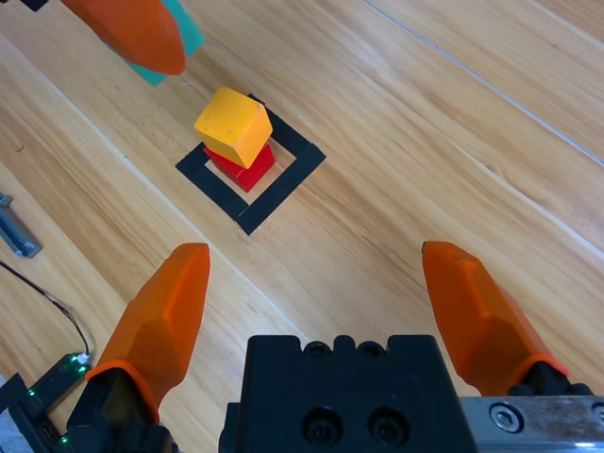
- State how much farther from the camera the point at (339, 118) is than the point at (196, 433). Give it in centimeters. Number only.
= 5.1
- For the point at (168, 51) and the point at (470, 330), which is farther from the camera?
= point at (168, 51)
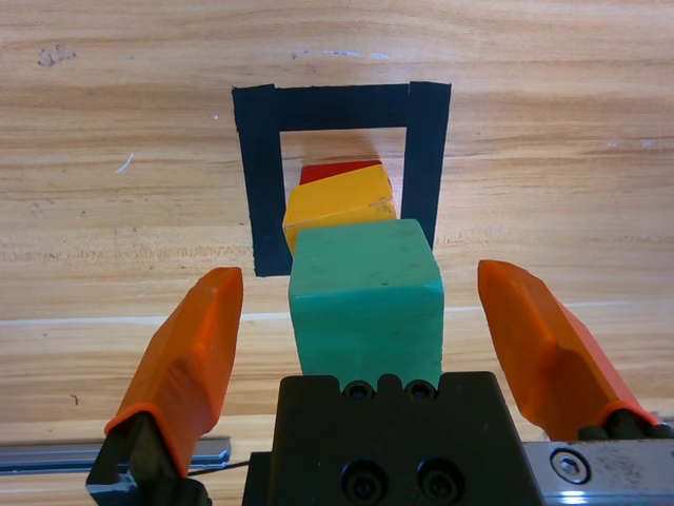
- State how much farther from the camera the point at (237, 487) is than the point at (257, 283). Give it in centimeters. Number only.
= 9.8
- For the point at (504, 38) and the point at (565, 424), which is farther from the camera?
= point at (504, 38)
